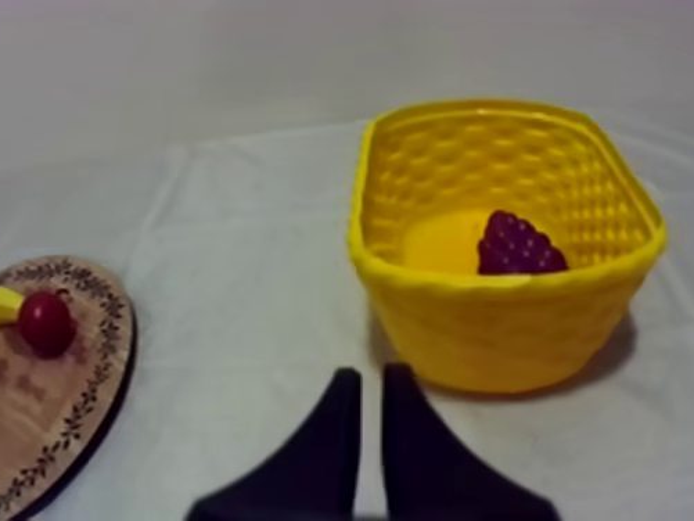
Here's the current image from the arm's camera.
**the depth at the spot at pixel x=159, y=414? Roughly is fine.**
34 cm

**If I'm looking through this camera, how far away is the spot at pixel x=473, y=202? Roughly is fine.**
45 cm

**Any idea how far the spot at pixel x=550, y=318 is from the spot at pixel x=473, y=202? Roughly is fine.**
21 cm

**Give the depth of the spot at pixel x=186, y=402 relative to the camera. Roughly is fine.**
35 cm

